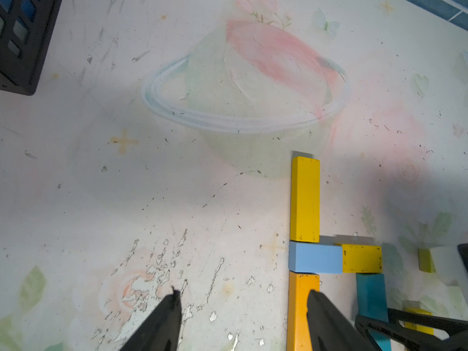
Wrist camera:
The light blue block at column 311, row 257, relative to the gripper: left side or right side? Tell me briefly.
Should be right.
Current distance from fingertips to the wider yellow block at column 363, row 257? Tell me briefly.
It measures 208mm.
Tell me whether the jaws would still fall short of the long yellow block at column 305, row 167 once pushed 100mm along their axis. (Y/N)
Y
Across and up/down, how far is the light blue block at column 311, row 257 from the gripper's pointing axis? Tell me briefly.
Move 72mm right and 86mm down.
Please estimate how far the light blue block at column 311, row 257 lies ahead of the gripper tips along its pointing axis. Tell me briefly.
102mm along the approach axis.
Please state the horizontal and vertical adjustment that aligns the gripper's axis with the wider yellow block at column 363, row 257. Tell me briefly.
The gripper should go 139mm right and 102mm down.
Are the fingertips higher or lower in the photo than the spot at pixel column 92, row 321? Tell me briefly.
In the photo, the fingertips appear higher than the spot at pixel column 92, row 321.
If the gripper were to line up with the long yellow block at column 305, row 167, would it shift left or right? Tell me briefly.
From what I can see, right.
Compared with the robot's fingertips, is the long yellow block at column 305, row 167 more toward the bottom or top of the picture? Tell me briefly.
The long yellow block at column 305, row 167 is closer to the top edge than the robot's fingertips.
